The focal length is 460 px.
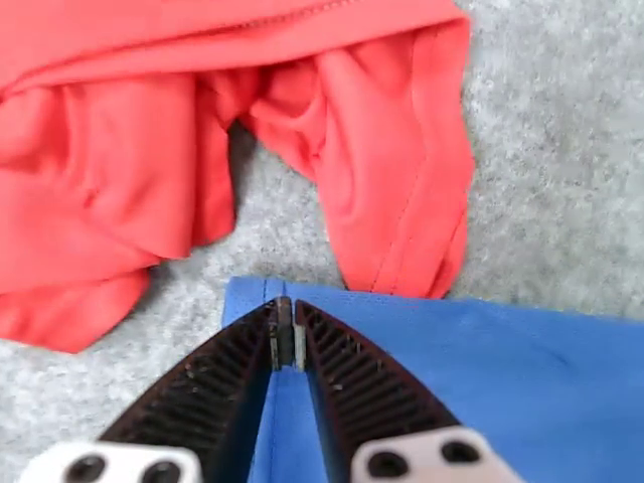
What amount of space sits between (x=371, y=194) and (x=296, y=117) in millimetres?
35

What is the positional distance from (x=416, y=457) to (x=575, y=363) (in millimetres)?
82

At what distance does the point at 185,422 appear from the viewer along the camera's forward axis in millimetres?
82

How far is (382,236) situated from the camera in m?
0.13

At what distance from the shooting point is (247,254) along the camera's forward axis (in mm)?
152

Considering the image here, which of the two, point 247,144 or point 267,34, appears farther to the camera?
point 247,144

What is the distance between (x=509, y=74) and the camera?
0.15m

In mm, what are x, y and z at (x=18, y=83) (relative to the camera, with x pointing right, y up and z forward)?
(-66, 35, 104)

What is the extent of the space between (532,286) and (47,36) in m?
0.16

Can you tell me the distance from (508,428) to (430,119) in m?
0.09

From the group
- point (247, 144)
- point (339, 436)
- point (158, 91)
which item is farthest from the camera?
point (247, 144)

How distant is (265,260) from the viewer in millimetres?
152

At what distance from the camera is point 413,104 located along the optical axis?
5.31 inches

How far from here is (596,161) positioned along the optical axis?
0.15m

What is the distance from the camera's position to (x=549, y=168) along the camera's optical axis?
153 millimetres

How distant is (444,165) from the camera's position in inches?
5.20

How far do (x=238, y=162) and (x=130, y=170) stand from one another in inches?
1.66

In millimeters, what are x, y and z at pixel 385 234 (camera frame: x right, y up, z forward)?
(22, 0, 131)

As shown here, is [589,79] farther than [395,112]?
Yes

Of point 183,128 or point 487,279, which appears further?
point 487,279

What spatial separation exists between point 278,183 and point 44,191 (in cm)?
6.7

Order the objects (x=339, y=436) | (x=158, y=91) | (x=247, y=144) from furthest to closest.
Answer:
(x=247, y=144), (x=158, y=91), (x=339, y=436)

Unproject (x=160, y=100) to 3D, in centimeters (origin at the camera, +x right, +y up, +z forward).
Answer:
(-3.7, 3.4, 11.4)
